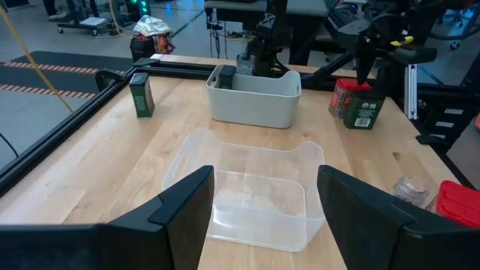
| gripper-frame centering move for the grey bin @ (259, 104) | Right 23 mm, down 50 mm. |
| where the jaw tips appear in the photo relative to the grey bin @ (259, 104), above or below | Below. |
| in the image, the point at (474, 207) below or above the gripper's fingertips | Below. |
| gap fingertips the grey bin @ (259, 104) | 388 mm. |
